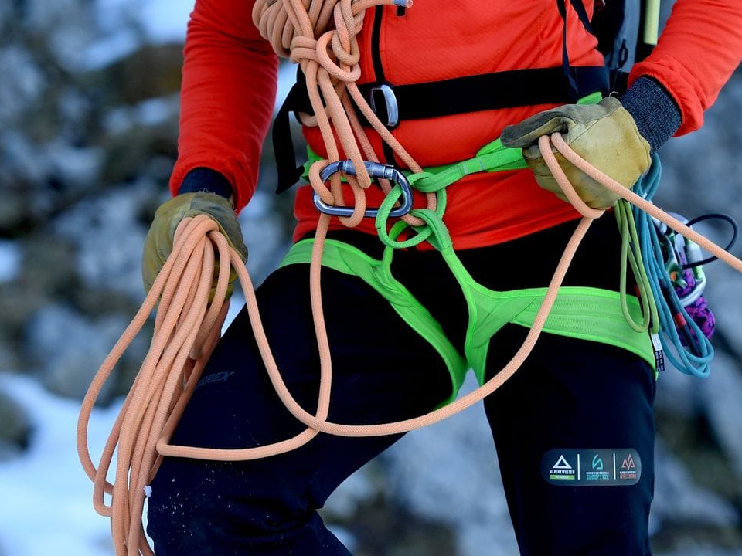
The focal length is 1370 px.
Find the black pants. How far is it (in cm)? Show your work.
Pixel: (397, 391)
Edge pixels: (176, 439), (651, 376)
Size in pixels = √((651 − 176)² + (439 − 376)²) = 479 px
Actual size ≈ 54.6 cm
Distance = focal length × actual size / size in pixels = 1370 × 54.6 / 479 = 156.2 cm
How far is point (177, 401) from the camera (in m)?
1.62
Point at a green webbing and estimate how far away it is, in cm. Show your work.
Pixel: (485, 306)
Edge pixels: (284, 261), (648, 341)
Size in pixels = √((648 − 284)² + (341 − 261)²) = 373 px
Actual size ≈ 43.6 cm
Distance = focal length × actual size / size in pixels = 1370 × 43.6 / 373 = 160.1 cm
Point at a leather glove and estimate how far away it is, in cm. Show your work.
Pixel: (590, 143)
Edge pixels: (500, 134), (648, 158)
Size in pixels = √((648 − 500)² + (158 − 134)²) = 150 px
Actual size ≈ 16.4 cm
Distance = focal length × actual size / size in pixels = 1370 × 16.4 / 150 = 149.8 cm
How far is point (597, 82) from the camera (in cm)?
162.4
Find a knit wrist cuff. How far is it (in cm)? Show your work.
Pixel: (651, 111)
Edge pixels: (636, 79), (668, 140)
Size in pixels = √((668 − 636)² + (140 − 79)²) = 69 px
Actual size ≈ 7.7 cm
Distance = focal length × actual size / size in pixels = 1370 × 7.7 / 69 = 152.9 cm
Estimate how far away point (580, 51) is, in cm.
161.2
